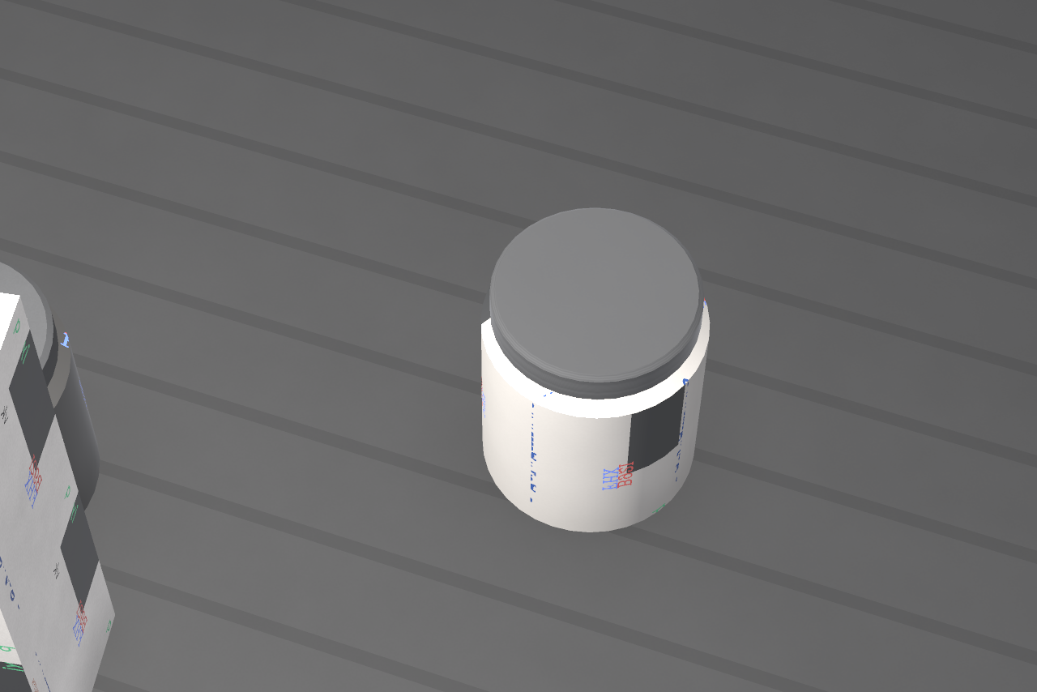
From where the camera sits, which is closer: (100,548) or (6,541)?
(6,541)

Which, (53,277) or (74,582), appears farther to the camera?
(53,277)

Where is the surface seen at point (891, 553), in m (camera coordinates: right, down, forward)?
(0.143, 0.080, 0.887)

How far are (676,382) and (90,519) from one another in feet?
0.784

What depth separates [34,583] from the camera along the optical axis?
0.758 m

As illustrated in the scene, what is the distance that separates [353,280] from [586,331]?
173 mm

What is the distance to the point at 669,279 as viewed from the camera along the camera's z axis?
82.7 centimetres

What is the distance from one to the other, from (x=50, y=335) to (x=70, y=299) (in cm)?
13.1

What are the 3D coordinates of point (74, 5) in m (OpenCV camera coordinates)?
(-0.201, -0.154, 1.044)

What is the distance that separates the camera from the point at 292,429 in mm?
917

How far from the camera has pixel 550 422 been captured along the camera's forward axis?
32.54 inches

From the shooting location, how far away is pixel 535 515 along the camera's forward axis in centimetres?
88.6

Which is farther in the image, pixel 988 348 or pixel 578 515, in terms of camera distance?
pixel 988 348

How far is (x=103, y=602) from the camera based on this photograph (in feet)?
2.788

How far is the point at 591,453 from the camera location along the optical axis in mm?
837

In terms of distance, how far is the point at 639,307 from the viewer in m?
0.820

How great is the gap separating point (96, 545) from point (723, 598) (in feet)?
0.790
